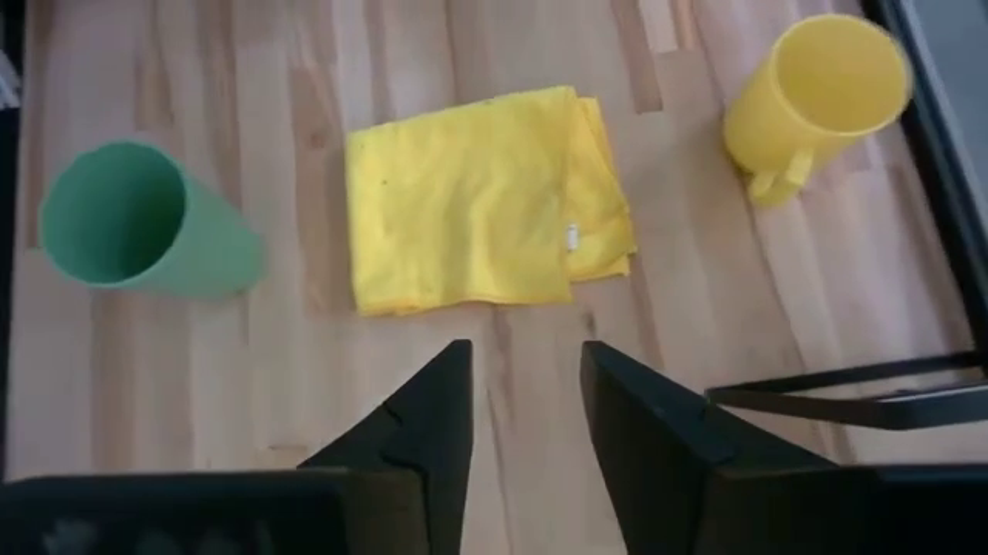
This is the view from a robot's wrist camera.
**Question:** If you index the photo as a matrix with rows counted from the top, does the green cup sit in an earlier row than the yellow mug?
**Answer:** no

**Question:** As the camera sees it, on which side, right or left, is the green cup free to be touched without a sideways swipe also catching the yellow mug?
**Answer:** left

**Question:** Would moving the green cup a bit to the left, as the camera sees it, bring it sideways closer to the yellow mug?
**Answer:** no

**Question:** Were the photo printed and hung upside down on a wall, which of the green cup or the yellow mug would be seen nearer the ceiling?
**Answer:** the green cup

